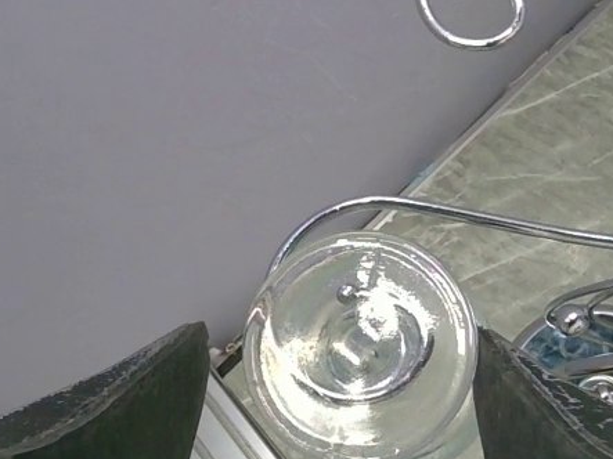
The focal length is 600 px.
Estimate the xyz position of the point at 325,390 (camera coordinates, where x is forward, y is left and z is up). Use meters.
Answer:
(0.137, -0.005, -0.038)

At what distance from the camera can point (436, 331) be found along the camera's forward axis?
0.450 ft

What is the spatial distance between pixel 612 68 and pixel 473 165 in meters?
0.15

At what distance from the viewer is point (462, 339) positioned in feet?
0.45

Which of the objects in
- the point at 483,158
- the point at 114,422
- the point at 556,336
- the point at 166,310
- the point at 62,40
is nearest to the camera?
the point at 114,422

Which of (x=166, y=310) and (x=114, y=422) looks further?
(x=166, y=310)

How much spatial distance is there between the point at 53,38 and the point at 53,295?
0.530ft

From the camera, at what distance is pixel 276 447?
1.569ft

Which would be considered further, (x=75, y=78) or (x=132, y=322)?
(x=132, y=322)

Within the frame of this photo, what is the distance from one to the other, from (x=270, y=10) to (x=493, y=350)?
0.27m

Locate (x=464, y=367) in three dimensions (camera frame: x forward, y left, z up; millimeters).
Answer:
(134, -37, -32)

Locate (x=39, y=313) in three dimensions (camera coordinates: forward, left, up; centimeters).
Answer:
(37.4, 16.0, -5.1)

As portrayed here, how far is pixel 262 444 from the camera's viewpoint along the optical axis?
479 mm

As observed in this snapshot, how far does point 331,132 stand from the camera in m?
0.44

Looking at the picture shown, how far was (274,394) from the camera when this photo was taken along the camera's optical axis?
0.14m

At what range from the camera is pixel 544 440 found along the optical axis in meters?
0.08

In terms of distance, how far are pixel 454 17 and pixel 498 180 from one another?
0.14 m

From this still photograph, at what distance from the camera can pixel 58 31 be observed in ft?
0.90

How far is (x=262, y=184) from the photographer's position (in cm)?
43.0

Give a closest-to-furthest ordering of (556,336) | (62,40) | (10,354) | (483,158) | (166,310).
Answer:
(62,40), (10,354), (556,336), (166,310), (483,158)

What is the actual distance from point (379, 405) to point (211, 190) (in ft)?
0.94

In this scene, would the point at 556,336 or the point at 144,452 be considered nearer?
the point at 144,452

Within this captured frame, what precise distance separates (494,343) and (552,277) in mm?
371
